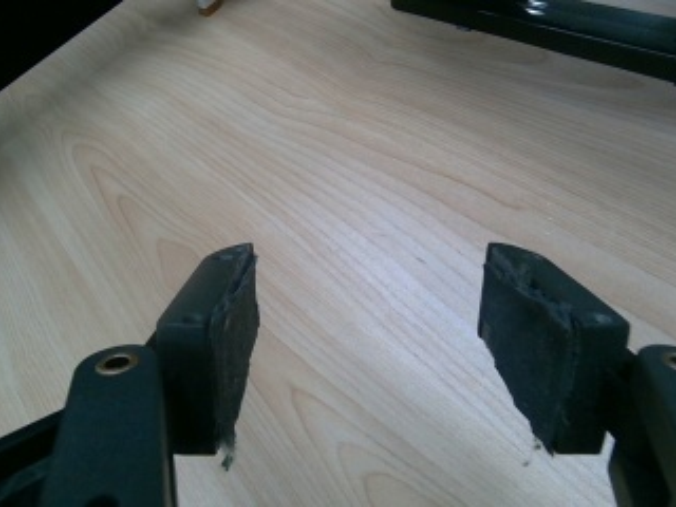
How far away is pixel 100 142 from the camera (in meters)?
0.342

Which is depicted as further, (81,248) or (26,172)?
(26,172)

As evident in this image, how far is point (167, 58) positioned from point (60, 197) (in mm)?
147

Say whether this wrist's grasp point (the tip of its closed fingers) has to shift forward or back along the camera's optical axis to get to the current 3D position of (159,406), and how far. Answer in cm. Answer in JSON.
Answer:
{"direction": "back", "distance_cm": 5.3}

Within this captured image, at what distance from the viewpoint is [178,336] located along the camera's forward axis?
0.222 ft

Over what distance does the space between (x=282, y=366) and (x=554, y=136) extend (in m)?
0.172

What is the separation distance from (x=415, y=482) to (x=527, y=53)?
0.766ft

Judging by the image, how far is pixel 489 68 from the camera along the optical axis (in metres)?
0.265

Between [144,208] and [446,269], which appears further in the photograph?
[144,208]

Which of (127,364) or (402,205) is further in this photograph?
(402,205)

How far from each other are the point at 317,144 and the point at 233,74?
0.114m

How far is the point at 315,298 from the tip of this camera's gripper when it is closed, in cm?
10.6

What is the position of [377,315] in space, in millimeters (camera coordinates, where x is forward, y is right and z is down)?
(203, 17, 28)

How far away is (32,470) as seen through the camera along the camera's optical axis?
63mm

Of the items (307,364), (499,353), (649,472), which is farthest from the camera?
(307,364)

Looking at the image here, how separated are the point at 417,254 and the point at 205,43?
278 mm

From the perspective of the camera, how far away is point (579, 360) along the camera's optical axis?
70 mm

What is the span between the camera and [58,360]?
0.792 ft

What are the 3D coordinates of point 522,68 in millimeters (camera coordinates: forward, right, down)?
(257, 103, -104)

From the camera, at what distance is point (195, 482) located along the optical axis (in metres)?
0.186

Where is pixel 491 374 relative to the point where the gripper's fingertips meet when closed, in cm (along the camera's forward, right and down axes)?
(6.4, 5.1, 4.0)

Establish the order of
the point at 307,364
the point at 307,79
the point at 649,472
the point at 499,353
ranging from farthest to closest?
1. the point at 307,79
2. the point at 307,364
3. the point at 499,353
4. the point at 649,472

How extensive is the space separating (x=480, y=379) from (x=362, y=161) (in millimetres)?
132

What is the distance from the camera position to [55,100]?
39.7cm

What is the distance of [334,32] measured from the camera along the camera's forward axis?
0.328 m

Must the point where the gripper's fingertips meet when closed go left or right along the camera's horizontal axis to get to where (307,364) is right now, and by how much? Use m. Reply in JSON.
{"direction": "left", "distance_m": 0.021}

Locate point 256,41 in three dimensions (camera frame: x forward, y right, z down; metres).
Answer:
(0.353, -0.063, -0.164)
